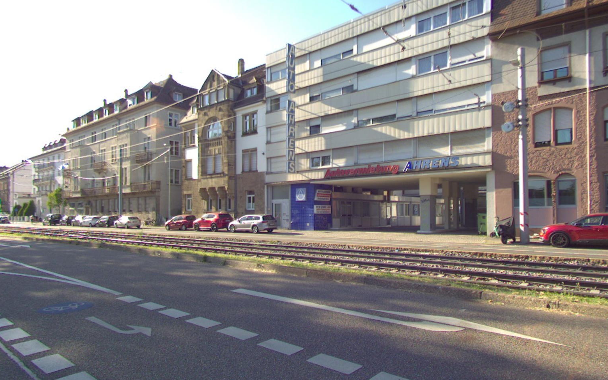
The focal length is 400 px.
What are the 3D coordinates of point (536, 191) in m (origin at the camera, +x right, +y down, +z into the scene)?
(16.93, 0.17, 29.49)

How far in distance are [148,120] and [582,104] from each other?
4692 centimetres

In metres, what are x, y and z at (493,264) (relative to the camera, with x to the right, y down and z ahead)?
(5.88, 2.24, 12.47)

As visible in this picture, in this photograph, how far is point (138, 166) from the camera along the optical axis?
52.5 metres

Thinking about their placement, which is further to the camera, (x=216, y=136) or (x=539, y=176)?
(x=216, y=136)

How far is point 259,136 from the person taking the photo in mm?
37899

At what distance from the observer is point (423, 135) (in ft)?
89.4

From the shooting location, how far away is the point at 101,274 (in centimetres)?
888

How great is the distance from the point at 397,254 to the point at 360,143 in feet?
55.3

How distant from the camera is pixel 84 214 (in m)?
64.1

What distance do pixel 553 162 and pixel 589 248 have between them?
6415mm

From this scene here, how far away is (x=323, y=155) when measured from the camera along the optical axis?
32953 millimetres

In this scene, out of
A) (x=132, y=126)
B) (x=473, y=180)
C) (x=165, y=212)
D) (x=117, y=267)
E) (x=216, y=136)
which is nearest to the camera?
(x=117, y=267)

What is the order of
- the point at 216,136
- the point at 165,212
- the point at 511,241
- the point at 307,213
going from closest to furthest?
the point at 511,241 < the point at 307,213 < the point at 216,136 < the point at 165,212

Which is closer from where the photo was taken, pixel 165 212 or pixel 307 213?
pixel 307 213

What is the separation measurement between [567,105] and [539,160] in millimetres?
3067

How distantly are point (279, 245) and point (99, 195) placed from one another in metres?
52.2

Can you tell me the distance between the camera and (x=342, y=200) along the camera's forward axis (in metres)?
36.4

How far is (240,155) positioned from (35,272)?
101 ft

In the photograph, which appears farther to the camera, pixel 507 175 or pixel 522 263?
pixel 507 175

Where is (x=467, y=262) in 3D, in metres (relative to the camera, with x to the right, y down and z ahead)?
(5.26, 2.29, 12.96)

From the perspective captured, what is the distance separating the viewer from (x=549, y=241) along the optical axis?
18339 millimetres

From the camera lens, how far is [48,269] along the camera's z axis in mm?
9883
